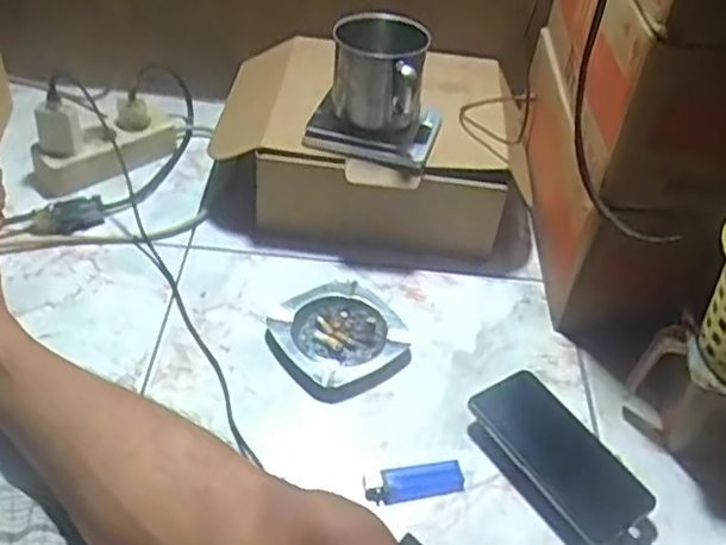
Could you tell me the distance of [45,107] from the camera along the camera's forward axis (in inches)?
32.12

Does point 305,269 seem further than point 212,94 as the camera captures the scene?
No

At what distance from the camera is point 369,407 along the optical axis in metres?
0.683

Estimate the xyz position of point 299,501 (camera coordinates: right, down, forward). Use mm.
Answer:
(-39, 142, 482)

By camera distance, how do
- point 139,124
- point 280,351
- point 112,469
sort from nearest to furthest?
point 112,469, point 280,351, point 139,124

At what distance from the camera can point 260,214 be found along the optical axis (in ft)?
2.690

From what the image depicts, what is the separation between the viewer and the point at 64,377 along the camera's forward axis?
1.978 ft

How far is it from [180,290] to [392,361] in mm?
221

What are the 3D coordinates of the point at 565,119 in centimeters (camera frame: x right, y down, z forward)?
(20.2, -15.2, 77.2)

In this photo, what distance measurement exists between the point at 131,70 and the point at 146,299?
336mm

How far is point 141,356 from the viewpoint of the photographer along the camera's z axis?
0.699m

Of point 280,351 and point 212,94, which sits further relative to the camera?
point 212,94

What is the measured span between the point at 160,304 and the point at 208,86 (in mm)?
318

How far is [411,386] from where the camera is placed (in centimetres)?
69.6

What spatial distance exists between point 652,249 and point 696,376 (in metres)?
0.105

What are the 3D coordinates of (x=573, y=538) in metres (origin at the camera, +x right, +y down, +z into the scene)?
(0.162, 0.205, 0.599)

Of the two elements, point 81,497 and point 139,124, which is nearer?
point 81,497

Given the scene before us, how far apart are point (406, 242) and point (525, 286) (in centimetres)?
13.3

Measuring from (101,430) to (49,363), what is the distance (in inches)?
3.80

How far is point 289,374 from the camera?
691 mm

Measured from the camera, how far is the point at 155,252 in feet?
2.609

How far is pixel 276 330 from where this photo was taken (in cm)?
72.0

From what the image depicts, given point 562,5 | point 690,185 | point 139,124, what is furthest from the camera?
point 139,124
